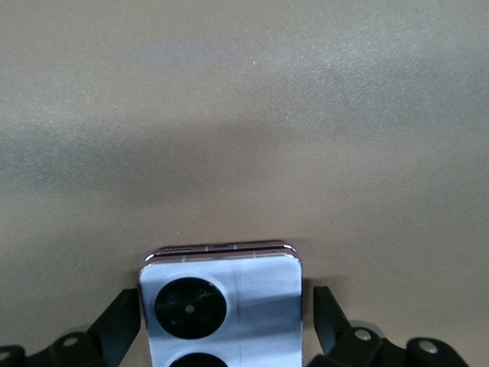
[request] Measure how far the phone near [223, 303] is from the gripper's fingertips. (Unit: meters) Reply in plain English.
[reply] Straight-line range from the fingertips to the phone near [223, 303]: 0.035 m.
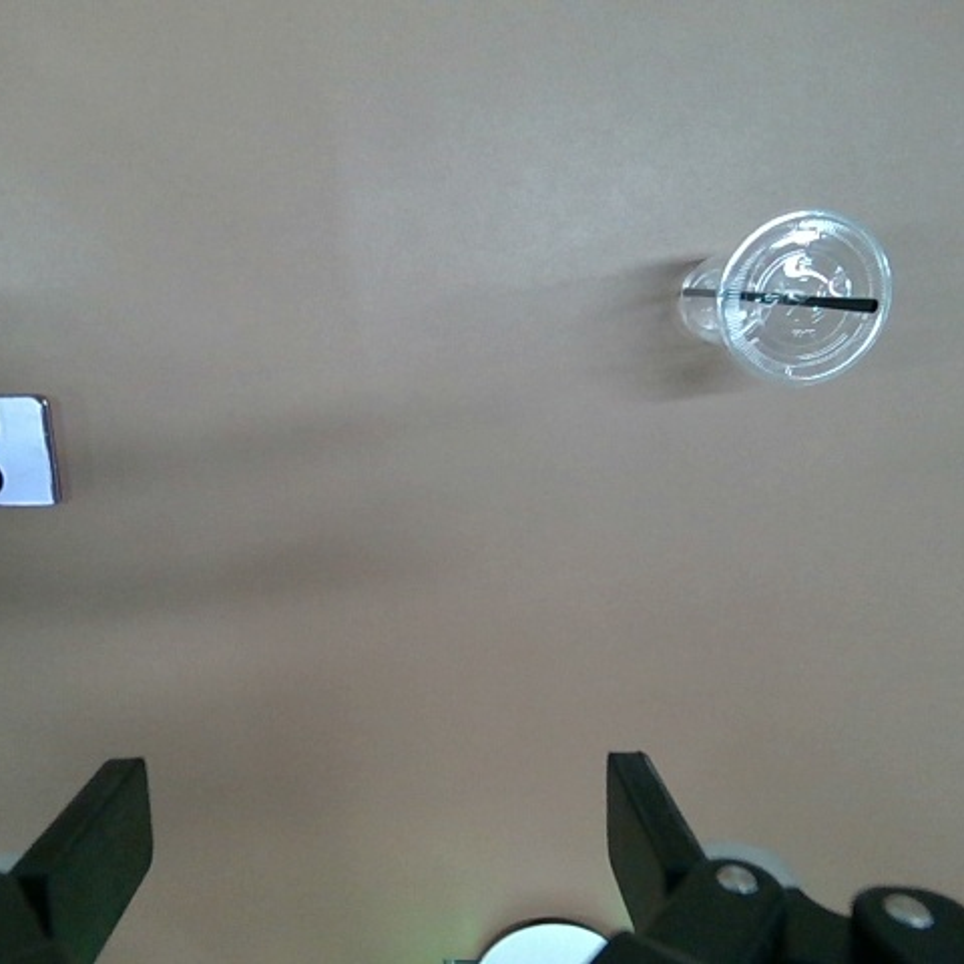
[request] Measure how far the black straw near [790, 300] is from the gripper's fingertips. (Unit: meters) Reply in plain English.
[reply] Straight-line range from the fingertips to the black straw near [790, 300]: 0.383 m.
